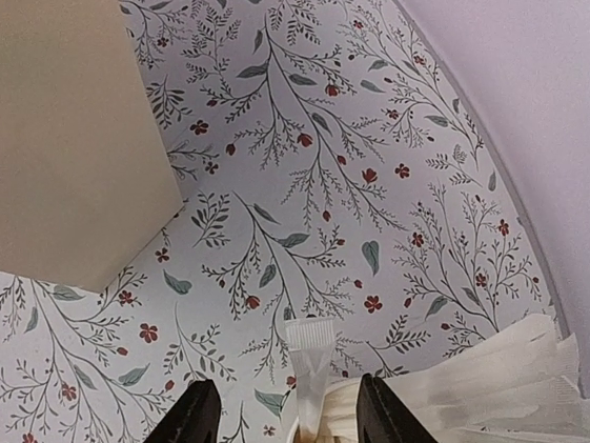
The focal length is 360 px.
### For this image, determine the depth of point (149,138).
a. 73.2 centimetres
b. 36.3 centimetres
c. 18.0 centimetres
c

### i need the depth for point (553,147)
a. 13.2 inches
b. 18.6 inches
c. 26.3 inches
a

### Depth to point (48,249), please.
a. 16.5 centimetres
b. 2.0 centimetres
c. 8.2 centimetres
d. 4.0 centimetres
a

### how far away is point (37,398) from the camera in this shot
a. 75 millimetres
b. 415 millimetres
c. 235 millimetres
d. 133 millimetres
c

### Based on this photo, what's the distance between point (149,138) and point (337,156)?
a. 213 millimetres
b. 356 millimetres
a

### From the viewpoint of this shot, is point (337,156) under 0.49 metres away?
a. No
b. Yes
b

